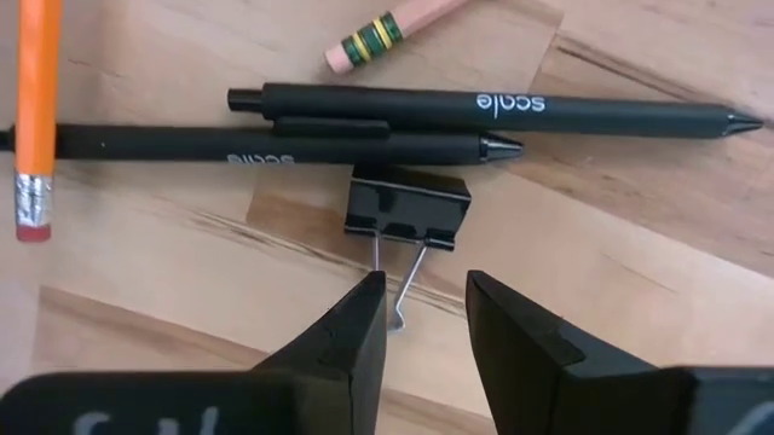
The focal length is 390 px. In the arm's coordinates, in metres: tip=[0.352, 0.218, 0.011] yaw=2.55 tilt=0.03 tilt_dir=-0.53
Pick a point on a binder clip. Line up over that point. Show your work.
Binder clip: at (406, 202)
Where the gripper would land: (429, 257)
Error right in the picture ≈ -0.007 m
Error up in the picture ≈ 0.022 m
Picture right, in the arm's axes = (cos(yaw), sin(yaw)) = (cos(2.55), sin(2.55)) = (-0.830, 0.558)
Picture up, in the arm's axes = (-sin(yaw), cos(yaw)) = (-0.558, -0.830)
Move = error right · picture right + error up · picture up = -0.007 · (-0.830, 0.558) + 0.022 · (-0.558, -0.830) = (-0.006, -0.022) m
Target = tip + move = (0.352, 0.218) + (-0.006, -0.022) = (0.346, 0.196) m
Distance to move = √((-0.006)² + (-0.022)²) = 0.023 m
Already lined up (within 0.02 m)? 0.023 ≥ 0.02, so no
